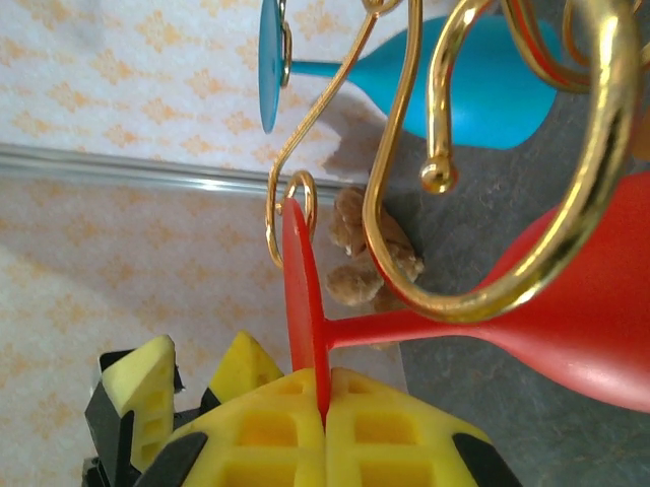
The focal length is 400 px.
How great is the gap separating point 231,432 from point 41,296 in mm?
682

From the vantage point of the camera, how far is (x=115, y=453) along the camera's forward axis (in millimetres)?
182

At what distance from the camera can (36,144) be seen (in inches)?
25.68

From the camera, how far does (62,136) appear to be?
642mm

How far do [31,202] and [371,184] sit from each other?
29.49 inches

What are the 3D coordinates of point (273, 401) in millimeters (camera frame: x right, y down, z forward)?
(-10, 30, 74)

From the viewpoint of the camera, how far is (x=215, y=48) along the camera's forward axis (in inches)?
20.81

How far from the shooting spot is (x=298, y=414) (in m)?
0.071

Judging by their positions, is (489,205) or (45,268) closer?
(489,205)

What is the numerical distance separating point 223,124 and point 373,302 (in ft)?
1.254

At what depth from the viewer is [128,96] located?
0.587m

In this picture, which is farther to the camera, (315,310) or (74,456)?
(74,456)

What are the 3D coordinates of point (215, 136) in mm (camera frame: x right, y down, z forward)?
(-197, -180, 688)

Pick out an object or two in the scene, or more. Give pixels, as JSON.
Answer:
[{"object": "red wine glass", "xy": [569, 345]}]

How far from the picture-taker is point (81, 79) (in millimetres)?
549

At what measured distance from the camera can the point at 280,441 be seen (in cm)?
7.2

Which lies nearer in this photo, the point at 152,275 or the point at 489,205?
the point at 489,205

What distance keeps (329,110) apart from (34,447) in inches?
25.40
